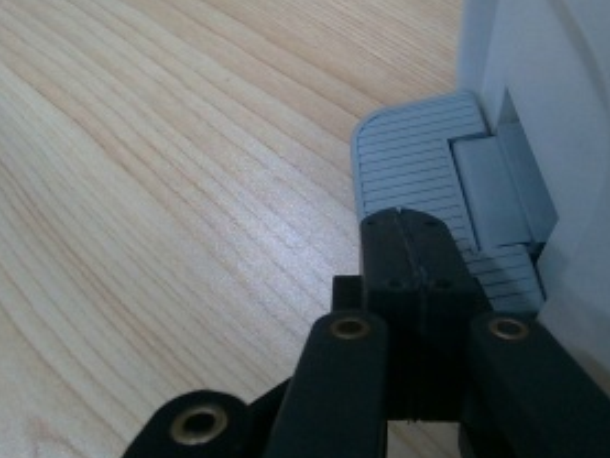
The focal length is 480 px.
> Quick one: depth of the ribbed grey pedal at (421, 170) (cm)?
Looking through the camera, the ribbed grey pedal at (421, 170) is about 11.2 cm away.
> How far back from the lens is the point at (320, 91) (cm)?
From where the picture was taken, the point at (320, 91) is about 16.9 cm away.
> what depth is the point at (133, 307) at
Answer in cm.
Judging by eye, the point at (133, 307) is 13.3 cm from the camera.
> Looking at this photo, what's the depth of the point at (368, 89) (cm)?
Relative to the camera, the point at (368, 89) sits at a depth of 16.6 cm.
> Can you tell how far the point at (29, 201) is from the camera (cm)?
Seen from the camera, the point at (29, 201) lies at a depth of 15.8 cm.
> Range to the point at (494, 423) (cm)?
The distance from the camera to the point at (494, 423) is 6.4 cm.
